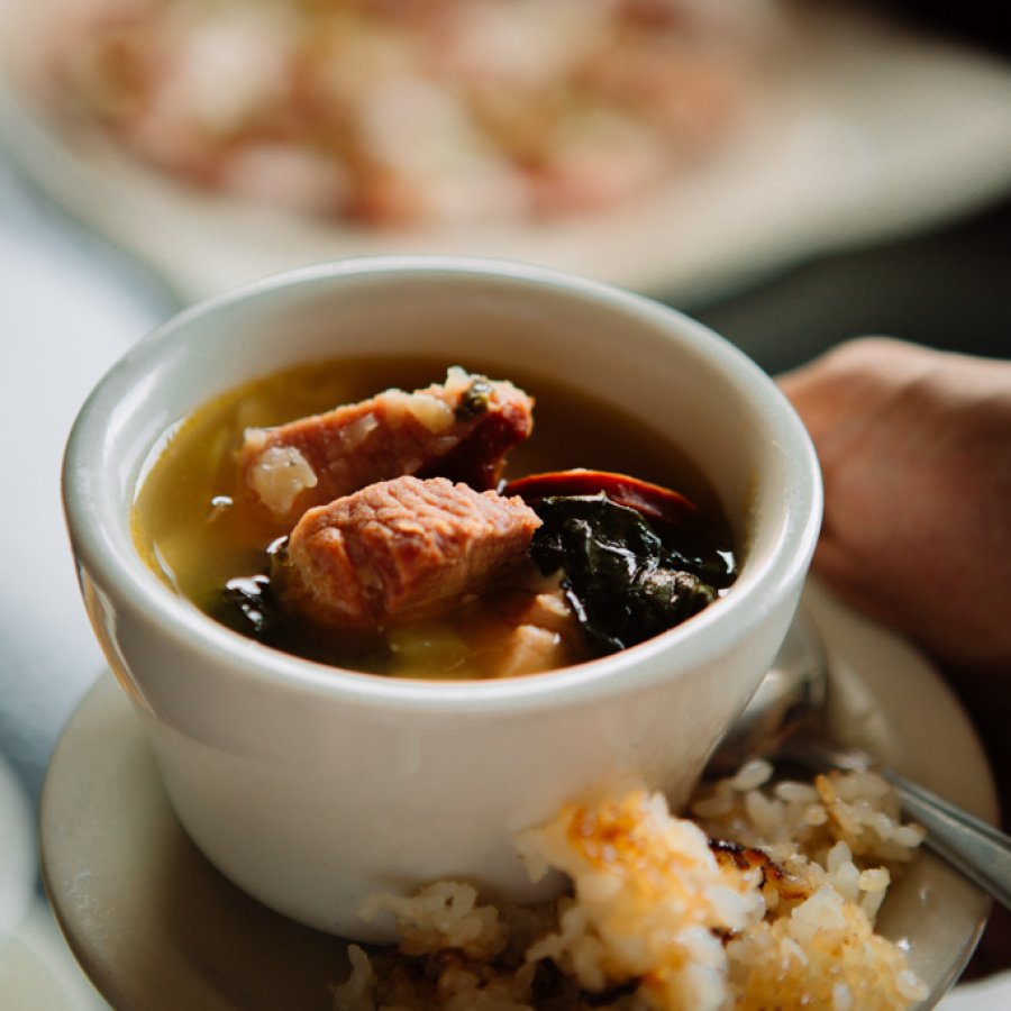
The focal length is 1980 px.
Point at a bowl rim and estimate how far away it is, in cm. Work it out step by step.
Location: (416, 692)
Opposite edges: (67, 507), (814, 535)
Size in pixels = √((814 − 67)² + (535 − 507)²) = 748 px
True size ≈ 9.7 cm
Depth = focal length × true size / size in pixels = 1980 × 9.7 / 748 = 25.7 cm
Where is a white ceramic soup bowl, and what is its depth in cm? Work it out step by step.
Location: (395, 740)
Opposite edges: (154, 752), (783, 398)
Size in pixels = √((783 − 154)² + (752 − 398)²) = 722 px
True size ≈ 9.6 cm
Depth = focal length × true size / size in pixels = 1980 × 9.6 / 722 = 26.3 cm
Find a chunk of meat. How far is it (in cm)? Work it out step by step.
Location: (388, 442)
Opposite edges: (244, 475), (531, 410)
Size in pixels = √((531 − 244)² + (475 − 410)²) = 294 px
True size ≈ 4.3 cm
Depth = focal length × true size / size in pixels = 1980 × 4.3 / 294 = 29.0 cm
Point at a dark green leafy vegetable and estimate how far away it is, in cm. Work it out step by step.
Location: (621, 571)
Opposite edges: (536, 510), (698, 611)
Size in pixels = √((698 − 536)² + (611 − 510)²) = 191 px
True size ≈ 2.7 cm
Depth = focal length × true size / size in pixels = 1980 × 2.7 / 191 = 28.0 cm
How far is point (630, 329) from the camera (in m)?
0.31
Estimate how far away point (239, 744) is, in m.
0.25
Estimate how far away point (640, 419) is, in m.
0.32
